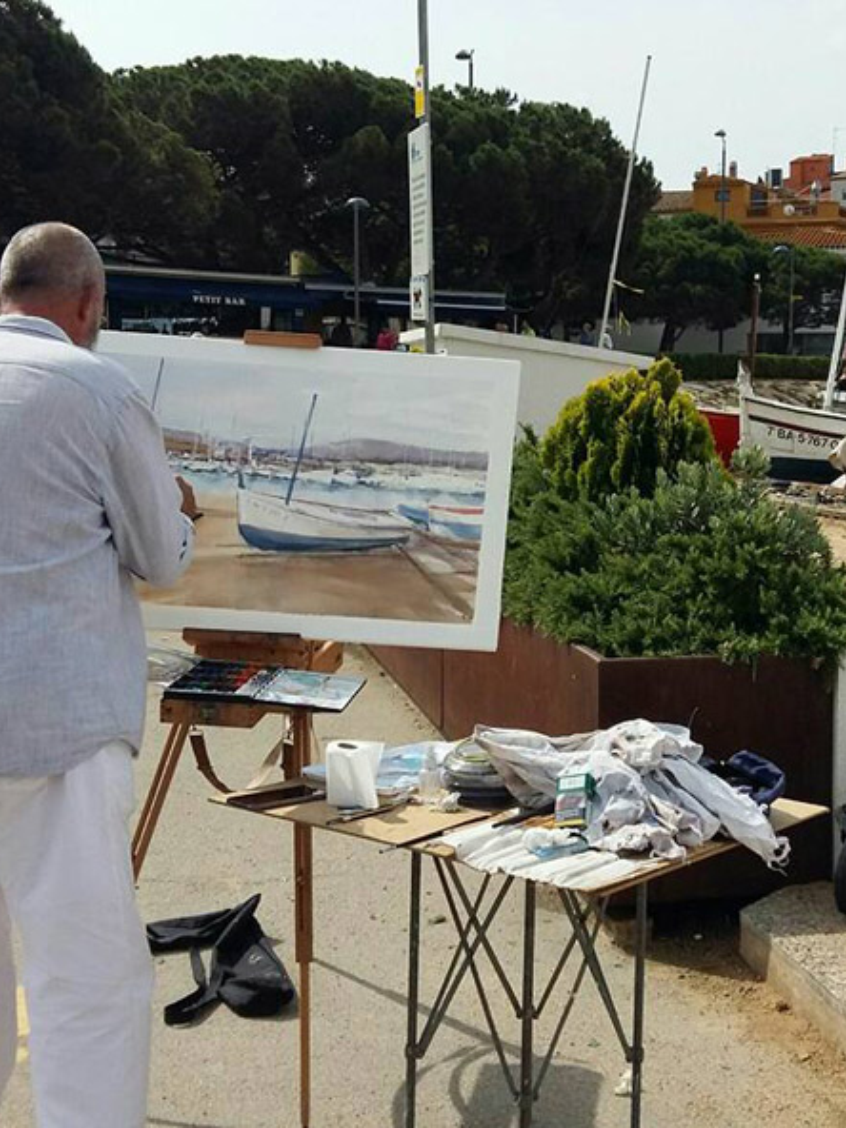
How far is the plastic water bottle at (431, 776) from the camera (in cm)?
375.7
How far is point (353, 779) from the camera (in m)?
3.551
